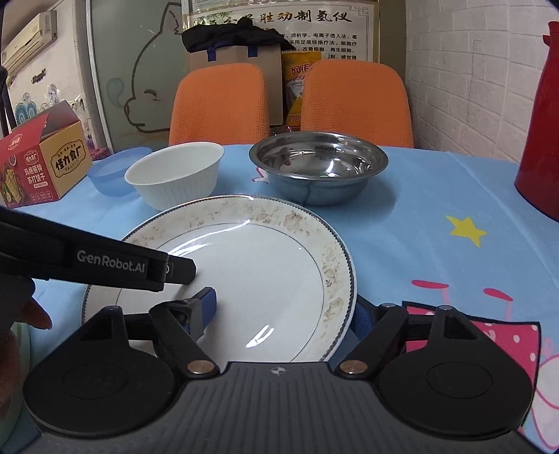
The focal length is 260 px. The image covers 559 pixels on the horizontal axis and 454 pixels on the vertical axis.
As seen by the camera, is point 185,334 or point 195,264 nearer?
point 185,334

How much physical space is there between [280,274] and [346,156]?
18.4 centimetres

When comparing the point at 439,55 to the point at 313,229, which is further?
the point at 439,55

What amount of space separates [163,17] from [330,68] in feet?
3.396

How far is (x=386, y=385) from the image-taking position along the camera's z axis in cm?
4.7

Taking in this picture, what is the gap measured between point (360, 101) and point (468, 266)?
71.9cm

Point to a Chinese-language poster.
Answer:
[279,21]

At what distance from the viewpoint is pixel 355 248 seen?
20.5cm

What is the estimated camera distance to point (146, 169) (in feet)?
0.928

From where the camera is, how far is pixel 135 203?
0.953ft

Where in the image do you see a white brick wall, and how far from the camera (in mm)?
(464, 70), 517 mm

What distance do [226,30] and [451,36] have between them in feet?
2.906

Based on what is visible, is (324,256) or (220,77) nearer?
(324,256)

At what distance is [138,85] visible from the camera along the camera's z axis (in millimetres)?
1207

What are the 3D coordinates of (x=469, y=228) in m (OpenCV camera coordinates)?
(0.191, 0.000, 0.214)

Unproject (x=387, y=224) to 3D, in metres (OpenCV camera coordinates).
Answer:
(0.100, -0.004, 0.227)

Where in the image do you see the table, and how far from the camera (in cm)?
(436, 195), 26.5 cm

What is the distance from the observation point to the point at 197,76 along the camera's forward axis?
75.7cm

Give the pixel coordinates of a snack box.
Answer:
(38, 157)

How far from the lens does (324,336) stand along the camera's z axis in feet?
0.369

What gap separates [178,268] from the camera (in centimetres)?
14.7
